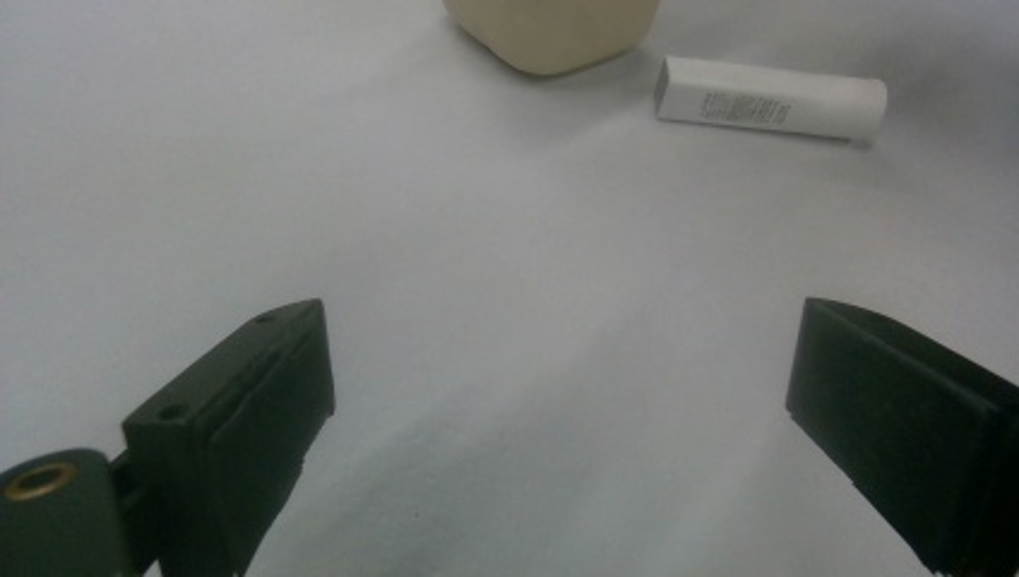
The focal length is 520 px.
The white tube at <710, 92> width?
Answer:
Edge to edge, the white tube at <710, 92> spans 0.9 inches.
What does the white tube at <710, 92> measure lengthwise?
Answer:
Physically, the white tube at <710, 92> is about 3.6 inches in length.
